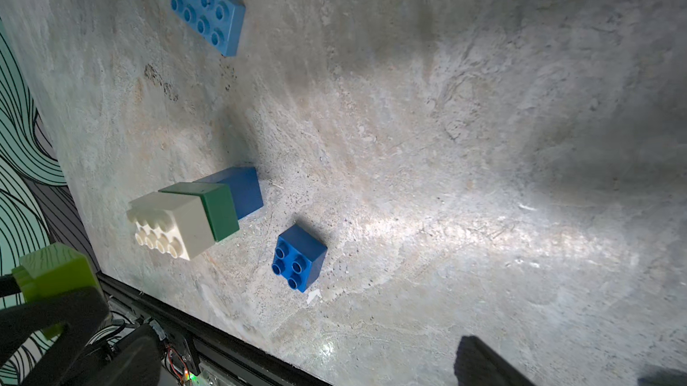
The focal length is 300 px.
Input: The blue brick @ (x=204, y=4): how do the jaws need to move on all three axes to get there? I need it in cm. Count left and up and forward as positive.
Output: [6.8, 9.9, 16.7]
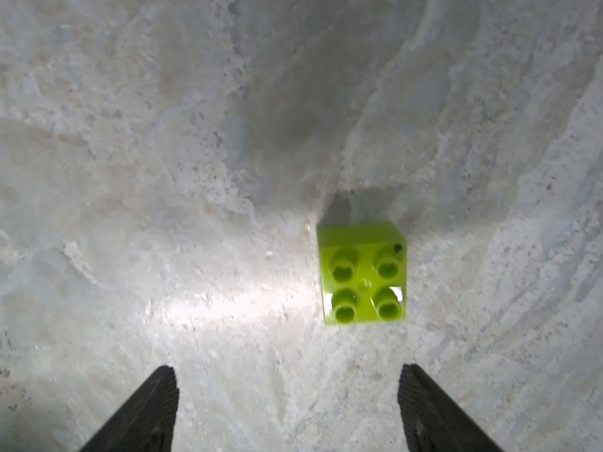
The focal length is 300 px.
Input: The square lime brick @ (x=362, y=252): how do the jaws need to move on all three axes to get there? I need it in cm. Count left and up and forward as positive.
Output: [-2.8, 2.7, 2.9]
